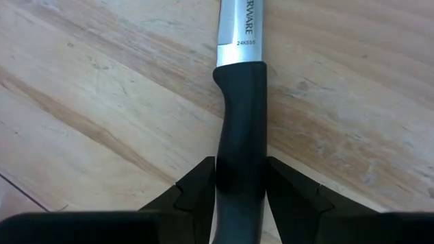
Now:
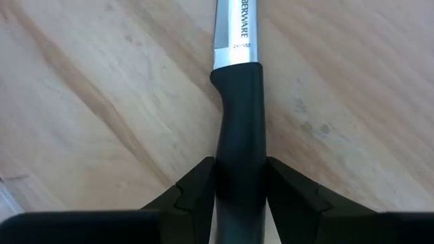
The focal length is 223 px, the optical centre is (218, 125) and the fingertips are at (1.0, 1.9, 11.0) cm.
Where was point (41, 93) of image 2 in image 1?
[50, 136]
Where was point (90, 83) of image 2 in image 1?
[80, 115]
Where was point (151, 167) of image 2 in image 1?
[157, 174]
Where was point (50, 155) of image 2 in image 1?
[76, 184]
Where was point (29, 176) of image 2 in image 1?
[68, 205]
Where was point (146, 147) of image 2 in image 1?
[147, 158]
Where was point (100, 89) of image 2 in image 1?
[90, 119]
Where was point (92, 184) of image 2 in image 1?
[114, 200]
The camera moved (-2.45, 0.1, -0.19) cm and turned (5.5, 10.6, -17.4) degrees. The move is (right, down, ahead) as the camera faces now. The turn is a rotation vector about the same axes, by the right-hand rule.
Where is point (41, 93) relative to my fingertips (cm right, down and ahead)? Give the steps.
Same point in image 1: (50, 136)
Lens distortion: small
Without the rotation = (50, 136) rotated by (-5.5, -10.6, 17.4) degrees = (-23, 94)
Parallax in x = -23 - 41 = -64 px
Pixels from centre = -23 - 218 = -241 px
Depth = (focal length * move right - pixels from centre * move ahead) / parallax = (223 * (-2.45) - (-241) * (-0.19)) / (-64) = (-546.35 - 45.79) / (-64) = -592.14 / (-64) = 9.3 cm
Right of the camera = (x - centre x) * depth / focal length = (41 - 218) * 9.3 / 223 = -7.4 cm
Down from the camera = (y - centre y) * depth / focal length = (93 - 125) * 9.3 / 223 = -1.3 cm
From the fingertips = (right, down, depth) - fingertips = (-7.4, -1.3, 9.3) - (1.0, 1.9, 11.0) = (-8.4, -3.2, -1.7) cm
Between the fingers? no
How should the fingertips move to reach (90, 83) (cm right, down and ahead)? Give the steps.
Same point in image 1: (80, 115)
Lens distortion: small
Without the rotation = (80, 115) rotated by (-5.5, -10.6, 17.4) degrees = (25, 83)
Parallax in x = 25 - 90 = -65 px
Pixels from centre = 25 - 218 = -193 px
Depth = (focal length * move right - pixels from centre * move ahead) / parallax = (223 * (-2.45) - (-193) * (-0.19)) / (-65) = (-546.35 - 36.67) / (-65) = -583.02 / (-65) = 9.0 cm
Right of the camera = (x - centre x) * depth / focal length = (90 - 218) * 9.0 / 223 = -5.2 cm
Down from the camera = (y - centre y) * depth / focal length = (83 - 125) * 9.0 / 223 = -1.7 cm
From the fingertips = (right, down, depth) - fingertips = (-5.2, -1.7, 9.0) - (1.0, 1.9, 11.0) = (-6.2, -3.6, -2.0) cm
Between the fingers? no
